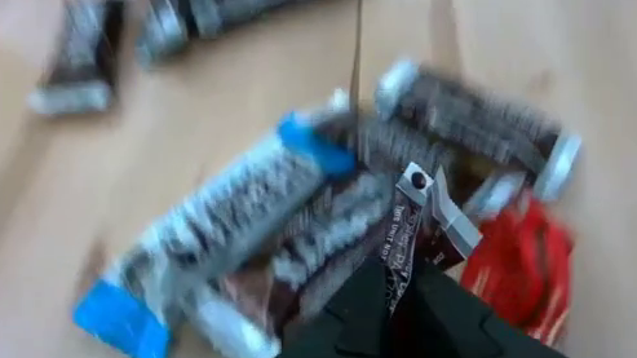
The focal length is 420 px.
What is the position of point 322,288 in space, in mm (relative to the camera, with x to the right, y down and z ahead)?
(1, 32, 120)

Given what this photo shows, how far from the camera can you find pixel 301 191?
13.5 cm

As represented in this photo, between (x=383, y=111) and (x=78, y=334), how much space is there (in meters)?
0.124

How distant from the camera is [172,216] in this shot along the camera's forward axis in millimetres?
132

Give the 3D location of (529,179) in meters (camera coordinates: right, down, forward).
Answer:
(0.072, 0.000, 0.137)

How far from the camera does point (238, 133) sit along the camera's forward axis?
167 millimetres

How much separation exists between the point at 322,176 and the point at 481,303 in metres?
0.074

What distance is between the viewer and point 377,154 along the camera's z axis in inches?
5.58

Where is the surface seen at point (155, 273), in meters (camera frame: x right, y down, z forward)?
(-0.047, 0.027, 0.124)

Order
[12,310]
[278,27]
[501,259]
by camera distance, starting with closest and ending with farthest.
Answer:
[501,259], [12,310], [278,27]

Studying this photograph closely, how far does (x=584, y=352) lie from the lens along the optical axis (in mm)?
111

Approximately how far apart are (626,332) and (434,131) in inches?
3.42

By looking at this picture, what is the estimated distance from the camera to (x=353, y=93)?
0.174 m

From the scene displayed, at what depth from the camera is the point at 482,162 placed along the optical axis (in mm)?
141

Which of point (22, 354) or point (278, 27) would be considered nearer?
point (22, 354)

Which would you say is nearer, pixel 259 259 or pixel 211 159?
pixel 259 259

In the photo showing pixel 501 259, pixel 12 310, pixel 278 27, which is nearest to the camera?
pixel 501 259

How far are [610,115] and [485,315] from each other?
13.3 centimetres

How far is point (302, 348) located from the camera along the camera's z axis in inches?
2.43

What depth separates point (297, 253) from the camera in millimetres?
125

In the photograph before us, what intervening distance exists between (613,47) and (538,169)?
0.293 feet

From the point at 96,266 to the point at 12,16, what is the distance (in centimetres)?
15.0
